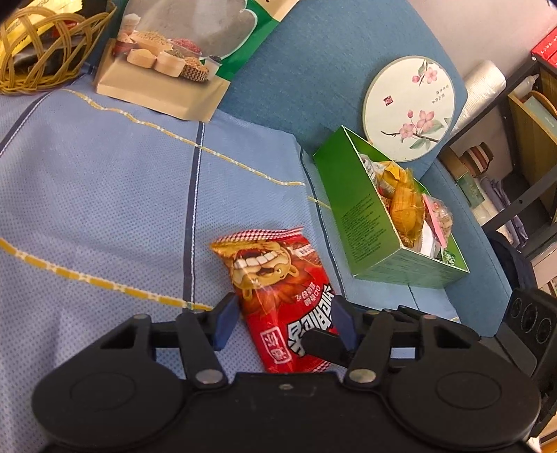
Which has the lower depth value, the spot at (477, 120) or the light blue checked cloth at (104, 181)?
The light blue checked cloth at (104, 181).
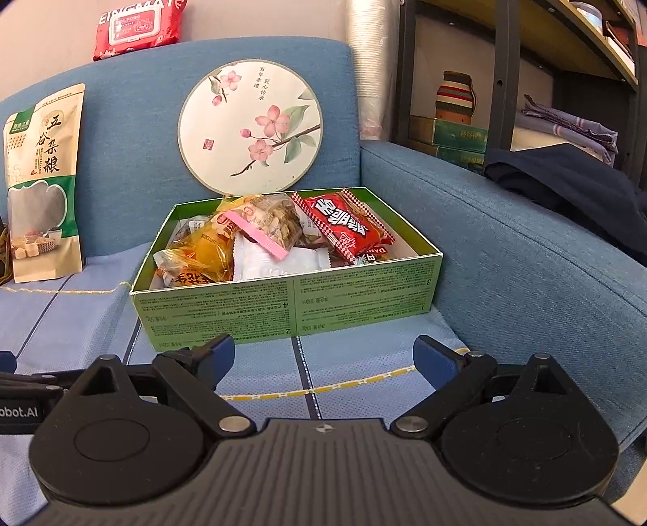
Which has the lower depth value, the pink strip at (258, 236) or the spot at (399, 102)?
The pink strip at (258, 236).
